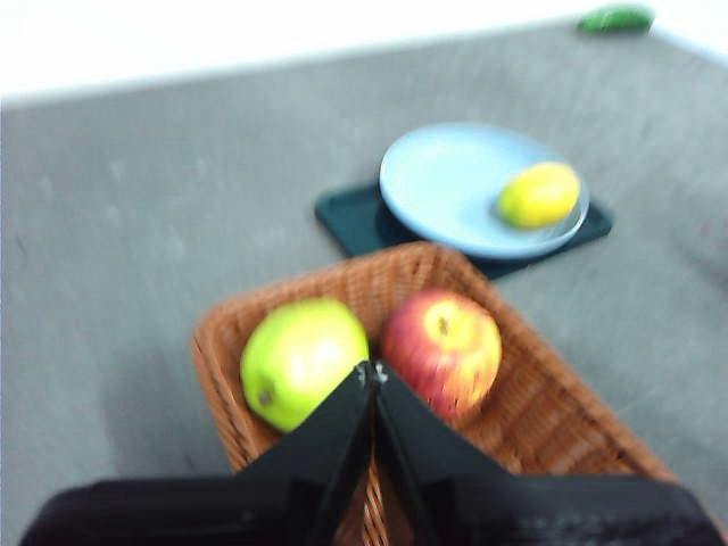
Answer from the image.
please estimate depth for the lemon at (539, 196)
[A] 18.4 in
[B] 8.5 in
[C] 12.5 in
A
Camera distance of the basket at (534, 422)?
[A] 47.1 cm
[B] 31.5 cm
B
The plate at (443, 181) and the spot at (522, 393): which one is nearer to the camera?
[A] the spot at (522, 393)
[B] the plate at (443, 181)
A
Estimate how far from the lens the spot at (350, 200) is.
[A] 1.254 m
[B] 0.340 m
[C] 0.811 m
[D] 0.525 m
D
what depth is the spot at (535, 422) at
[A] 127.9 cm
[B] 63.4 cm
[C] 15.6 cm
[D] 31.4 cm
D
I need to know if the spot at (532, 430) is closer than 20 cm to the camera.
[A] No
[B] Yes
A
